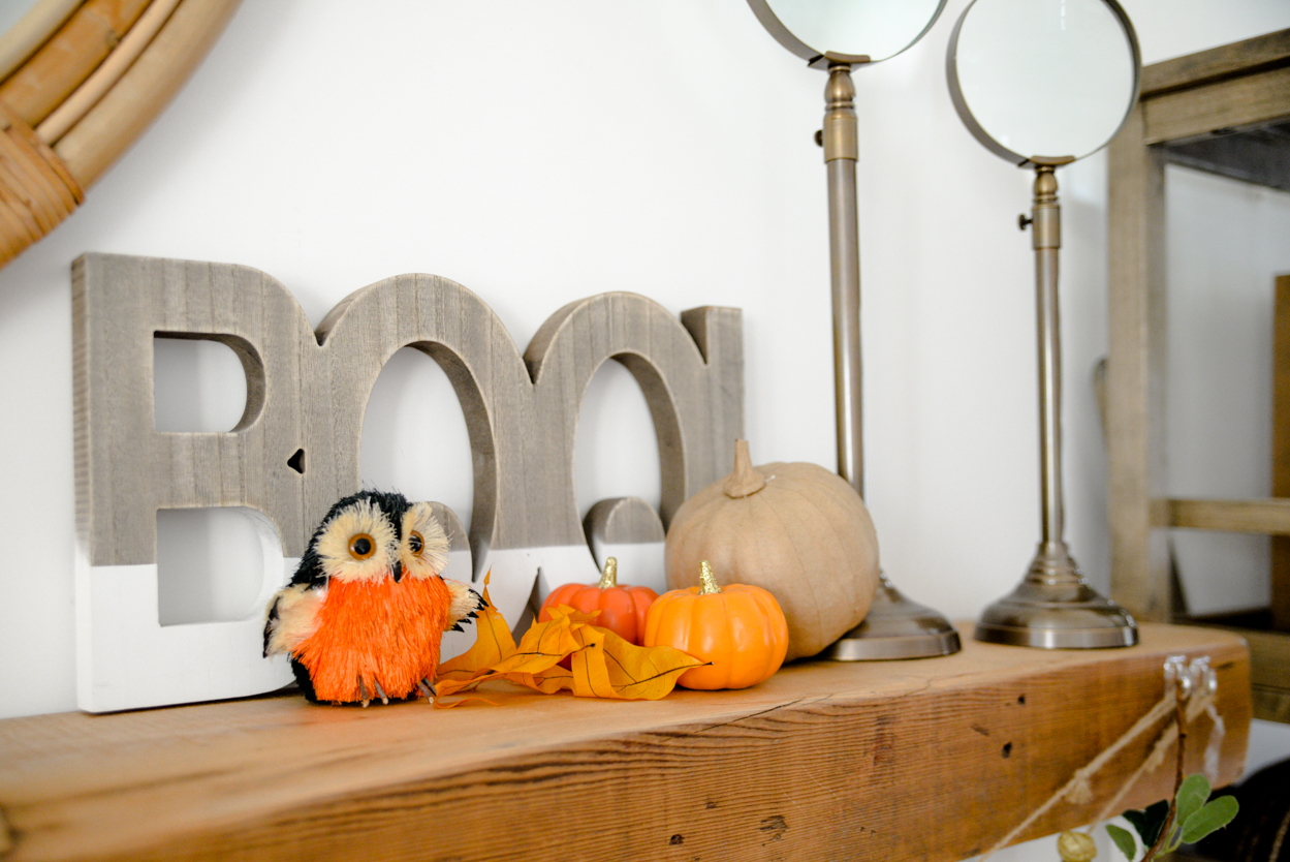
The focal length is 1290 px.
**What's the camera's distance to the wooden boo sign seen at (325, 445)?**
70.3 cm

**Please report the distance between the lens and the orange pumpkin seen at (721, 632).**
66.5 cm

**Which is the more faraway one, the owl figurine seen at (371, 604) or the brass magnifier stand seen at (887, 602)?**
the brass magnifier stand

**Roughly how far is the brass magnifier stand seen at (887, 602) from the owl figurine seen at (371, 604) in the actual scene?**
34.1 cm

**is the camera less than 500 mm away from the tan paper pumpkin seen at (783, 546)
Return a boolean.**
false

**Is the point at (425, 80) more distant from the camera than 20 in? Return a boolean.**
true

